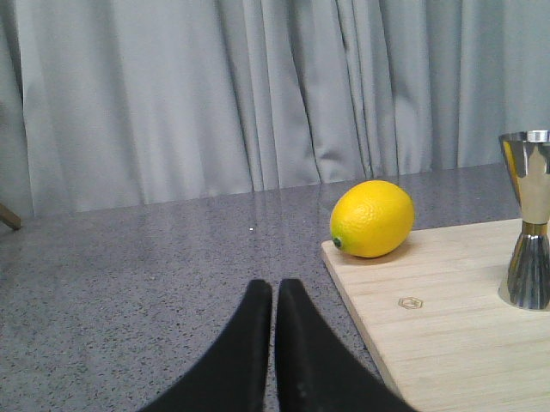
Input: Would rotating the camera to the right push the lemon further from the centre of view?
Output: No
Input: If a line-scan sensor read this frame column by column starting from the right edge, which would it capture first, the lemon or the jigger?
Output: The jigger
Input: Scanning this image left to right, as in English, would you reach the jigger before or after the centre?
Output: After
Input: When handing tools across in bottom-to-top image order, which of the jigger or the lemon passes over last?
Output: The jigger
